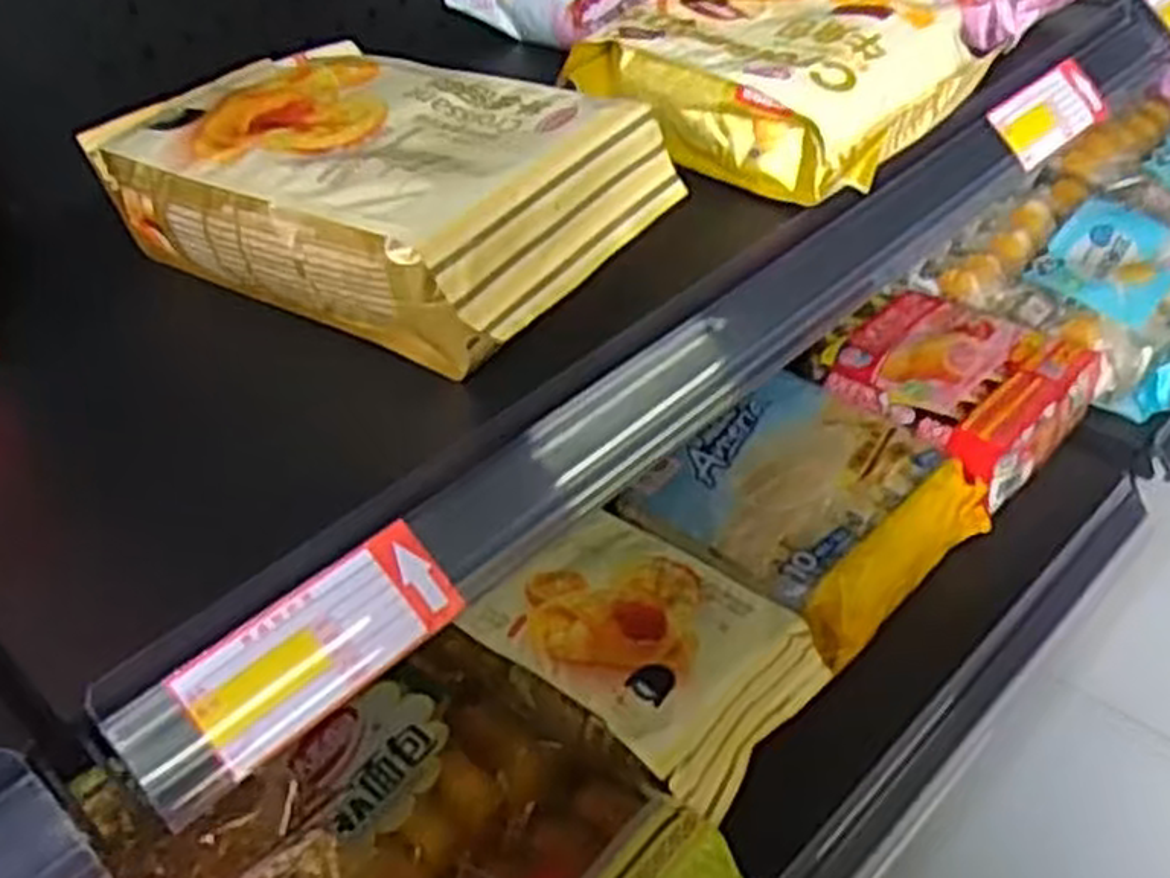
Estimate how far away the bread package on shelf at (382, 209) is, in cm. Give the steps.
Opposite edges: (75, 137), (618, 251)
Actual size: about 25.9 cm
Size in the image = sqrt((618 - 75)^2 + (251 - 137)^2) = 555 px
Focal length: about 1100 px
Distance from the camera = focal length * actual size / size in the image = 1100 * 25.9 / 555 = 51.3 cm
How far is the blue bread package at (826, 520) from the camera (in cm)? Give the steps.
Opposite edges: (617, 503), (990, 525)
Actual size: about 26.0 cm
Size in the image = sqrt((990 - 617)^2 + (525 - 503)^2) = 374 px
Distance from the camera = focal length * actual size / size in the image = 1100 * 26.0 / 374 = 76.5 cm
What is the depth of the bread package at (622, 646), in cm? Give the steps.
Opposite edges: (484, 594), (737, 793)
Actual size: about 20.1 cm
Size in the image = sqrt((737 - 484)^2 + (793 - 594)^2) = 322 px
Distance from the camera = focal length * actual size / size in the image = 1100 * 20.1 / 322 = 68.7 cm
